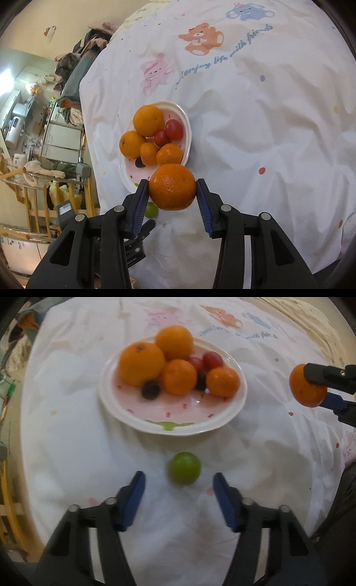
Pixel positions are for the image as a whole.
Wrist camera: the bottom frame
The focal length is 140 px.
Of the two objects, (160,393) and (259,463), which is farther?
(160,393)

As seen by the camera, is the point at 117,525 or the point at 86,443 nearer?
the point at 117,525

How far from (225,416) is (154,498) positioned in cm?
11.3

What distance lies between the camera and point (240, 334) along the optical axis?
0.235m

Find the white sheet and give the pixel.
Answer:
(66, 430)

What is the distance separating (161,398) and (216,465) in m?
0.106

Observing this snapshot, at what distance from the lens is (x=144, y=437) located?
14.4 centimetres

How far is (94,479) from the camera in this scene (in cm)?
11.8

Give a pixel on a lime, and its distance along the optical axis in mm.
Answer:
(184,468), 126 mm

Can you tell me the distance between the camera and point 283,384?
19.6 centimetres

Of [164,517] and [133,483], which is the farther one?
[164,517]

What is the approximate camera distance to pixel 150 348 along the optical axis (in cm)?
13.7

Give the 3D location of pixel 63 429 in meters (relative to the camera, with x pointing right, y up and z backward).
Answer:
(-0.139, 0.012, -0.122)

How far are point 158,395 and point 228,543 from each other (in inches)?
7.70

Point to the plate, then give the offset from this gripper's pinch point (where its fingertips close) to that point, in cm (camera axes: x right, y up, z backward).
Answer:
(222,423), offset (4.5, 5.1, -0.3)

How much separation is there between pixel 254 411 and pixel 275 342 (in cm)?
27.7

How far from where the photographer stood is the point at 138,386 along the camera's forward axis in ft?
0.529

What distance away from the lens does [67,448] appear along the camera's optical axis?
118 mm

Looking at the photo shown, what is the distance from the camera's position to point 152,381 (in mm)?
158

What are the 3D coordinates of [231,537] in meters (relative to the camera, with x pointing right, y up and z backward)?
(0.058, -0.106, -0.113)
